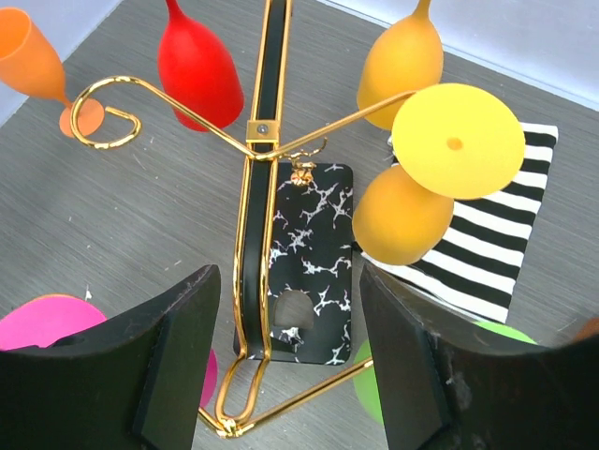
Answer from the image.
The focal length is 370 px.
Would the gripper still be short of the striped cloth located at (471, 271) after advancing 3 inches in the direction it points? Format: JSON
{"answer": true}

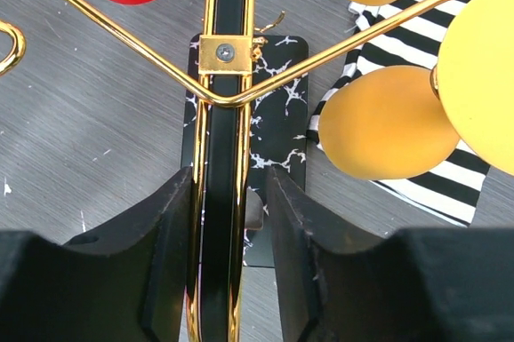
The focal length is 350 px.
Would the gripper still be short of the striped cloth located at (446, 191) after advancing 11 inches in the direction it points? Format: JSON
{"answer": false}

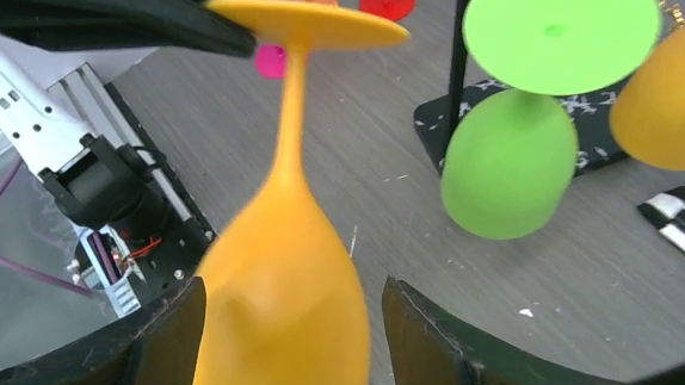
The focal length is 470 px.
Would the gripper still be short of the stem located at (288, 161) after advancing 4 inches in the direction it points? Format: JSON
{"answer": false}

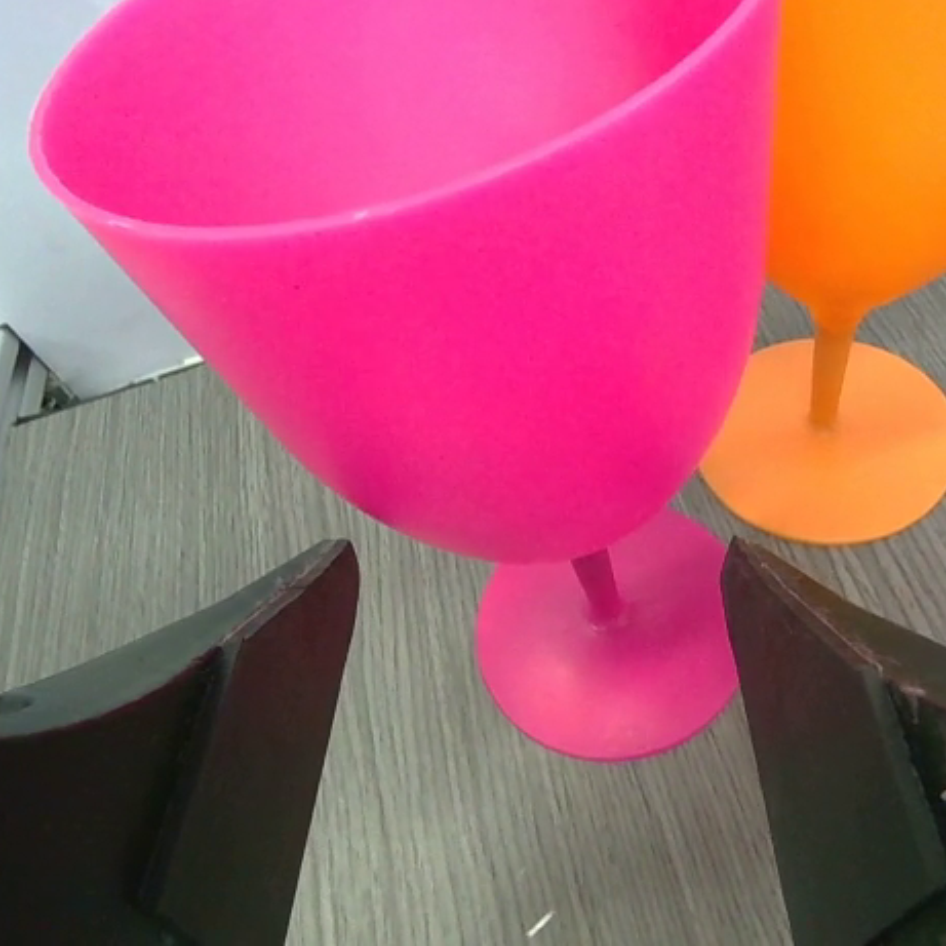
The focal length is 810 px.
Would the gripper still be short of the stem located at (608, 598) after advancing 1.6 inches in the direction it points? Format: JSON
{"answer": false}

